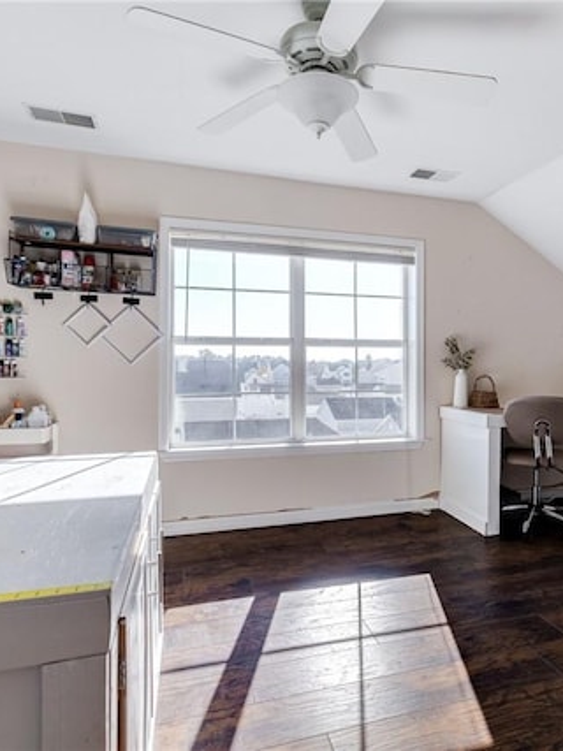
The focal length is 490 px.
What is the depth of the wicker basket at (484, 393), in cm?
385.8
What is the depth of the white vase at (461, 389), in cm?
384.6
